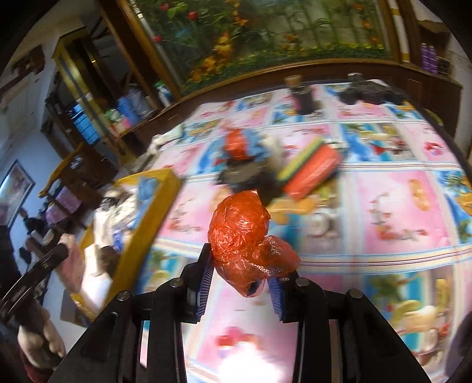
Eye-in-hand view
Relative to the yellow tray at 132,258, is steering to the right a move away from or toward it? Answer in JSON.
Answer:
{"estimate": "away from"}
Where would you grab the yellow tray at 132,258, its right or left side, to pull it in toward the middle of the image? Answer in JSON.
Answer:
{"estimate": "right"}
